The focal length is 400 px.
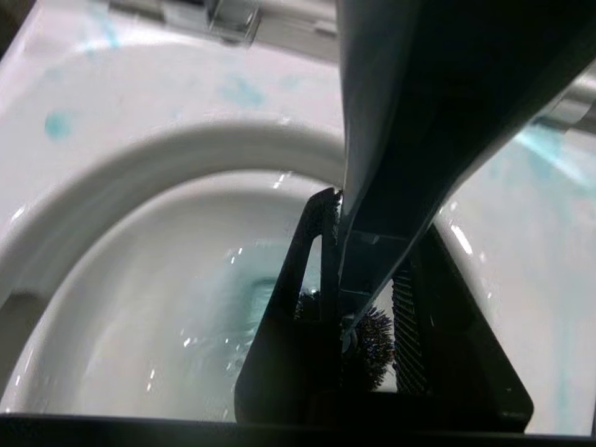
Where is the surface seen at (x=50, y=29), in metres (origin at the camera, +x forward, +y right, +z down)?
(0.256, -0.153, -0.120)

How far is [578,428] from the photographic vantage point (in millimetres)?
203

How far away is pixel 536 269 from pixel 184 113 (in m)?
0.229

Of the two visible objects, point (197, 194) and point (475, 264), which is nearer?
point (475, 264)

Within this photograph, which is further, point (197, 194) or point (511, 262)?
point (197, 194)

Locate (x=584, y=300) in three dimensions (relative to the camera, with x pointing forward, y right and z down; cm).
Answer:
(21.9, 16.7, 4.5)

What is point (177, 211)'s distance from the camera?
11.42 inches

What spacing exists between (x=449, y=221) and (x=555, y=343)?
89mm

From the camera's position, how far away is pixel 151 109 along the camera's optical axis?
246mm

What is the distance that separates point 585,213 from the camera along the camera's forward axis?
0.235 m

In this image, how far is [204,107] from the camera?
248mm

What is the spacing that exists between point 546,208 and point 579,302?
0.189 ft

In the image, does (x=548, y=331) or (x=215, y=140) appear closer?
(x=548, y=331)

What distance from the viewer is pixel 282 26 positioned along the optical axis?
25.3cm

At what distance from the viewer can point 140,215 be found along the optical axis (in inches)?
11.24

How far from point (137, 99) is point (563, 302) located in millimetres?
279

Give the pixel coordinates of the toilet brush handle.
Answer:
[397, 123]

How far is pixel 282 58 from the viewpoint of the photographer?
0.260m
